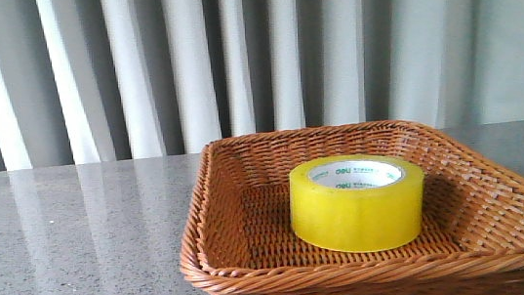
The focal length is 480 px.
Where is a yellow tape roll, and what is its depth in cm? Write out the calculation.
Location: (353, 202)
Edge pixels: (290, 203), (421, 203)
Size in the image = 421 − 290 = 131 px
Real size ≈ 10.6 cm
Depth = focal length × real size / size in the image = 480 × 10.6 / 131 = 38.8 cm
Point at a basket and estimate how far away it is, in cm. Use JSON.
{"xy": [475, 273], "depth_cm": 24.5}
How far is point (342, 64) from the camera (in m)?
0.733
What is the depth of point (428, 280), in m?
0.248
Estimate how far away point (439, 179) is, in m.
0.445
